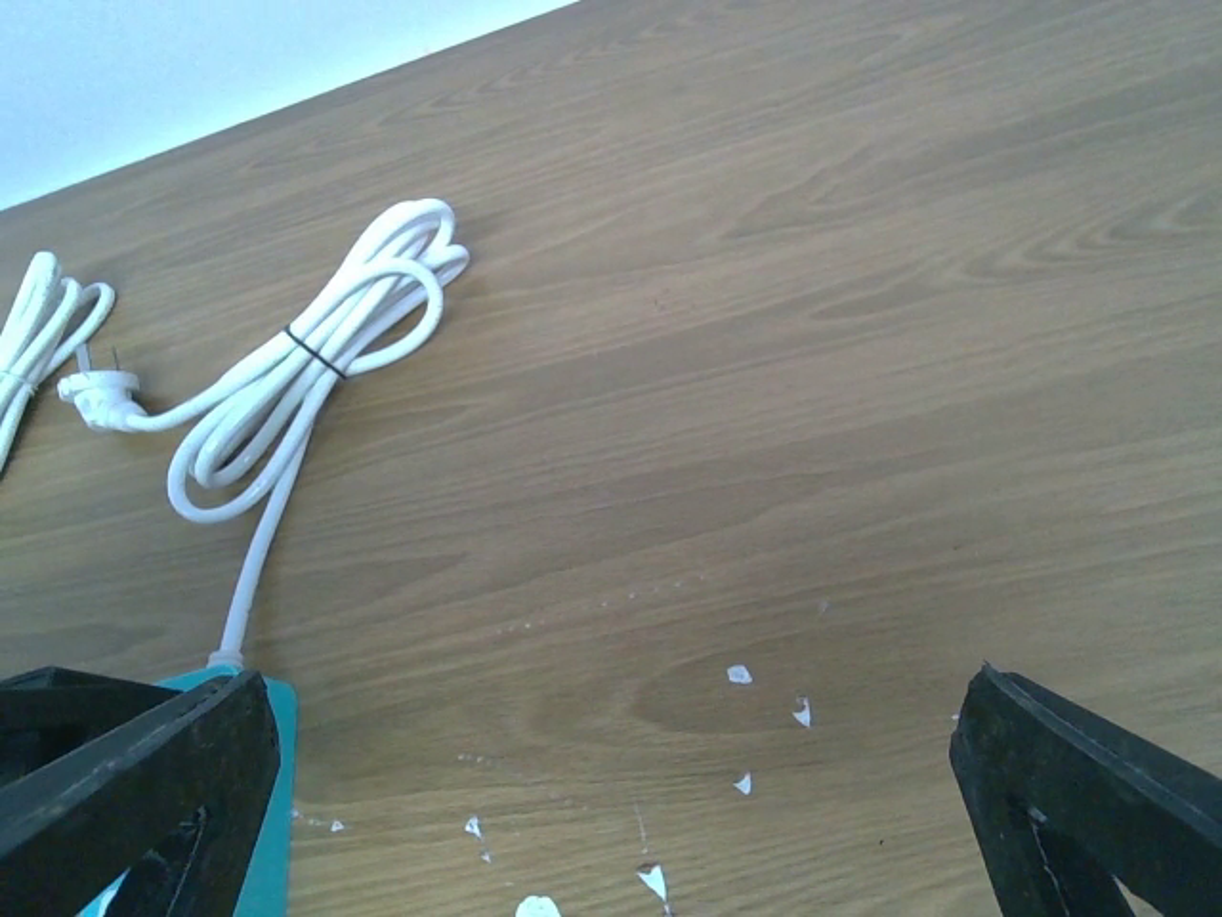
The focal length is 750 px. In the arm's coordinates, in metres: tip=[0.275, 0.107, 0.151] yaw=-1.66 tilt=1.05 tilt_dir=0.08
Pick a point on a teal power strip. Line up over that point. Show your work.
Teal power strip: at (260, 887)
Where the gripper would land: (762, 834)
Offset right in the image ≈ -0.152 m
Offset up in the image ≈ -0.012 m
Image right, in the arm's axes = (cos(yaw), sin(yaw)) = (cos(-1.66), sin(-1.66)) = (-0.089, -0.996)
Image up, in the arm's axes = (-sin(yaw), cos(yaw)) = (0.996, -0.089)
Move = offset right × image right + offset up × image up = -0.152 × (-0.089, -0.996) + (-0.012) × (0.996, -0.089) = (0.002, 0.152) m
Goal = tip + move = (0.275, 0.107) + (0.002, 0.152) = (0.277, 0.259) m
Distance to move = √(0.002² + 0.152²) = 0.152 m
Lined up before moving (within 0.02 m)? 0.152 ≥ 0.02, so no
